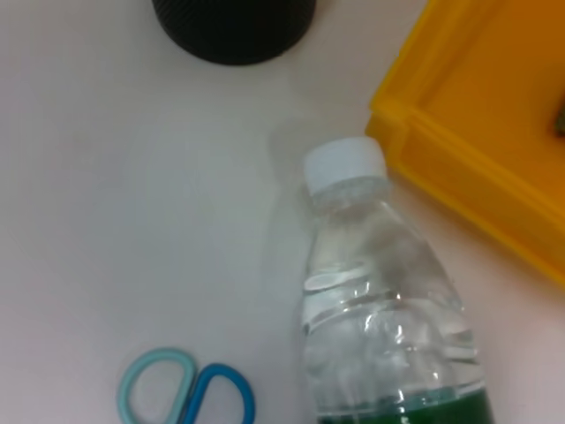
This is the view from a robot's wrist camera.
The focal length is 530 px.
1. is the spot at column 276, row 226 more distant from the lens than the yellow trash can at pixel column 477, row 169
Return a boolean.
true
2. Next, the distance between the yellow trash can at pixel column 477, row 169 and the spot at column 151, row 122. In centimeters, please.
Roughly 14 cm in a straight line.
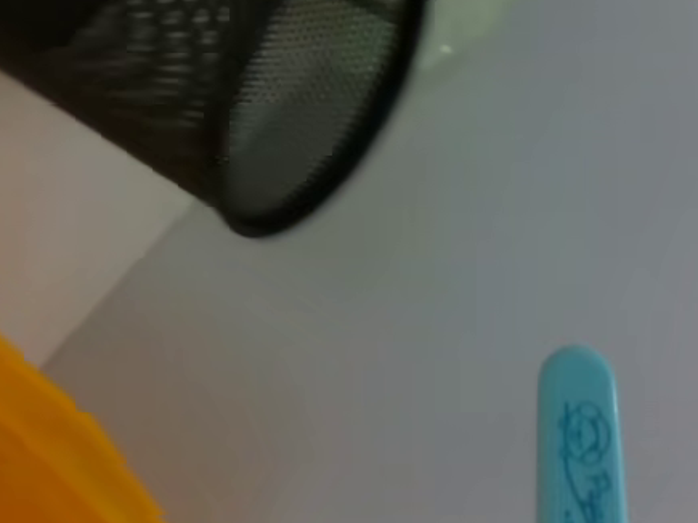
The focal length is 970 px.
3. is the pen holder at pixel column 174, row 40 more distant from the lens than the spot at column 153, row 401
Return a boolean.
false
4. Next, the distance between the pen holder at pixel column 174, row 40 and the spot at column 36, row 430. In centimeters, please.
Roughly 8 cm in a straight line.
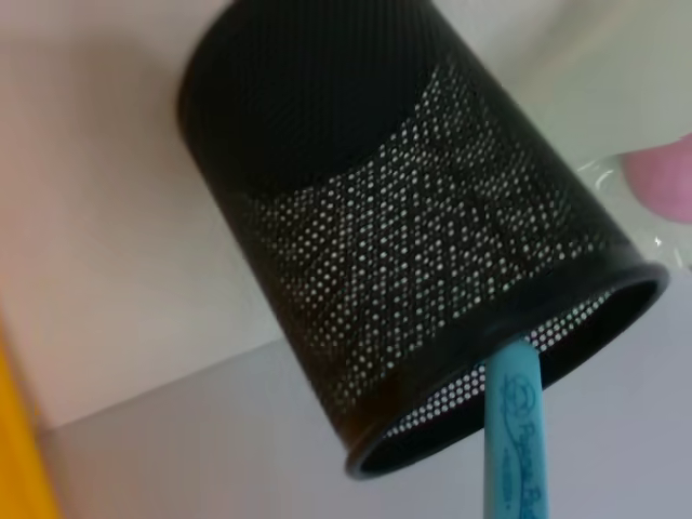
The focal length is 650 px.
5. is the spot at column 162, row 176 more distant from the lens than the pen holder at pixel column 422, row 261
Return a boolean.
true
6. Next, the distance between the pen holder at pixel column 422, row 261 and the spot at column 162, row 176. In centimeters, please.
Roughly 10 cm in a straight line.
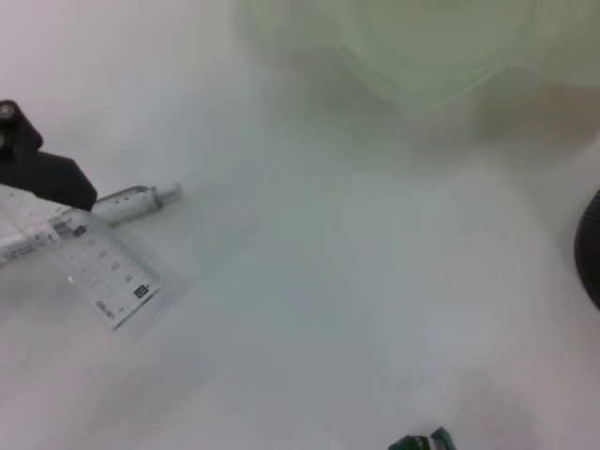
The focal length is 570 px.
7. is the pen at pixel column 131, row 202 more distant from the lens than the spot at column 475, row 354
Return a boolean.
true
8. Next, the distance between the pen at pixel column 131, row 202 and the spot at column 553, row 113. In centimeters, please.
Roughly 20 cm in a straight line.
